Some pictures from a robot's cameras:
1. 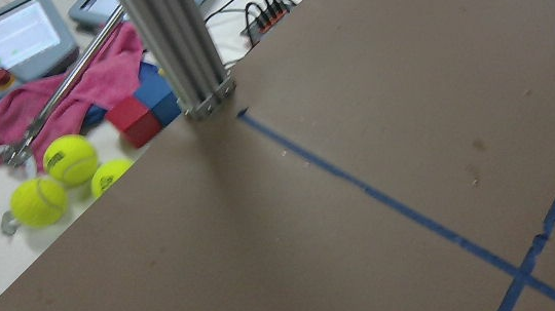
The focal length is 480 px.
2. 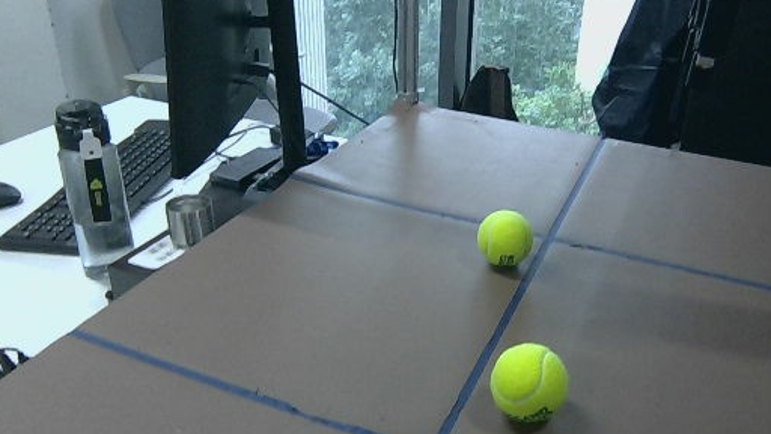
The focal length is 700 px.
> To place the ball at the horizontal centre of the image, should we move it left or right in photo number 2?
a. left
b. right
a
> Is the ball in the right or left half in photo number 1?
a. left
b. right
a
